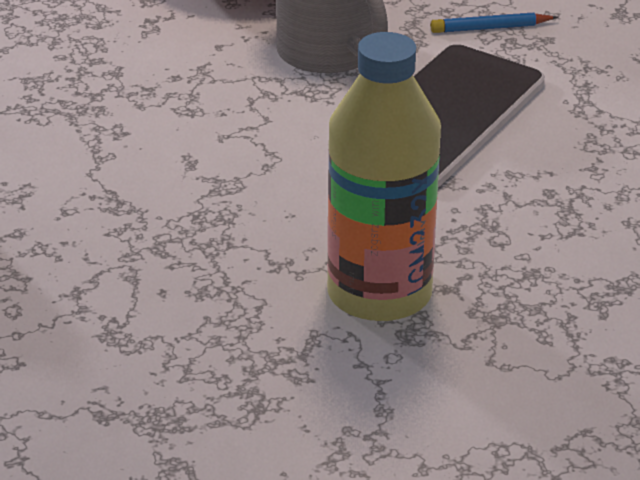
1. Checking: how far is the bottle at column 382, row 186 from my camera right now? (in centimeters) Leave out the unit.
102
2. Between the spot at column 390, row 260 and the pen at column 488, row 22, which is nearer the lens?
spot at column 390, row 260
3. The pen at column 488, row 22 to the bottle at column 382, row 186, how far? (in centimeters) Leave out the unit.
34
4. Depth of the spot at column 341, row 43 from the viewer? (in centimeters) Leave out the unit.
127
